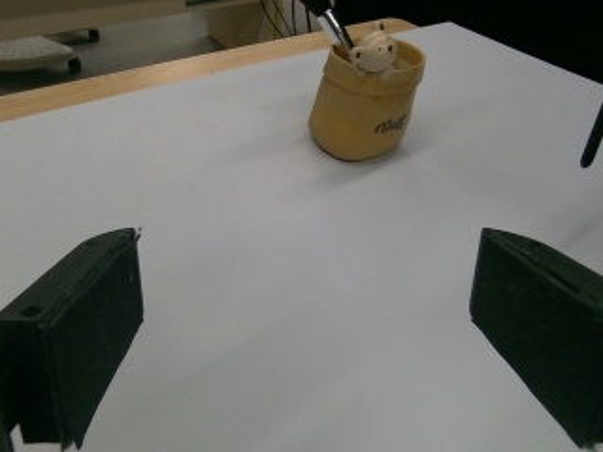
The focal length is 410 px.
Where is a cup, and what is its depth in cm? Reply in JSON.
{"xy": [358, 117], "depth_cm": 31.4}
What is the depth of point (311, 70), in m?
0.468
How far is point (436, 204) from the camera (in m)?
0.310
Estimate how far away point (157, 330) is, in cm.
22.4
